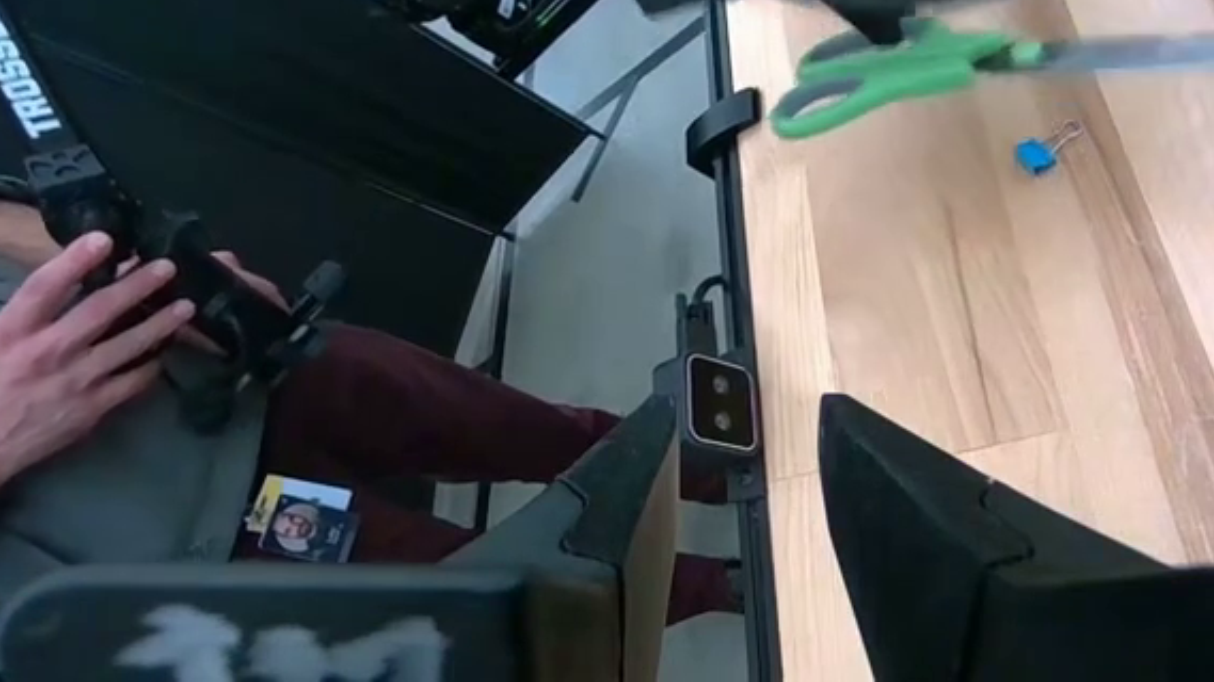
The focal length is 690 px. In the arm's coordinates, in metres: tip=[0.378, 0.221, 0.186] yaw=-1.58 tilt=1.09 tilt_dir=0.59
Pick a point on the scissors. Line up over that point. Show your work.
Scissors: pixel (931, 62)
Spot straight below the gripper: (1133, 534)
Offset right in the image: about -0.007 m
Offset up in the image: about 0.169 m
Image right, in the arm's axes = (cos(yaw), sin(yaw)) = (cos(-1.58), sin(-1.58)) = (-0.009, -1.000)
Image up, in the arm's axes = (-sin(yaw), cos(yaw)) = (1.000, -0.009)
Move = offset right * image right + offset up * image up = -0.007 * (-0.009, -1.000) + 0.169 * (1.000, -0.009) = (0.169, 0.005) m
New position = tip + move = (0.378, 0.221) + (0.169, 0.005) = (0.547, 0.226) m
Distance to move = sqrt(0.169^2 + 0.005^2) = 0.169 m
Lined up before the move (within 0.02 m)? 0.169 >= 0.02, so no
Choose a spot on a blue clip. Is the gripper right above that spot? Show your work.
Blue clip: pixel (1037, 150)
Spot straight below the gripper: (1133, 534)
Offset right in the image: about 0.007 m (measured parallel to the ground, though from here the point appears left of the landing spot)
Offset up in the image: about 0.150 m
Image right, in the arm's axes = (cos(yaw), sin(yaw)) = (cos(-1.58), sin(-1.58)) = (-0.009, -1.000)
Image up, in the arm's axes = (-sin(yaw), cos(yaw)) = (1.000, -0.009)
Move = offset right * image right + offset up * image up = 0.007 * (-0.009, -1.000) + 0.150 * (1.000, -0.009) = (0.150, -0.008) m
New position = tip + move = (0.378, 0.221) + (0.150, -0.008) = (0.528, 0.213) m
Distance to move = sqrt(0.150^2 + (-0.008)^2) = 0.150 m
Lined up (within 0.02 m)? 0.150 >= 0.02, so no
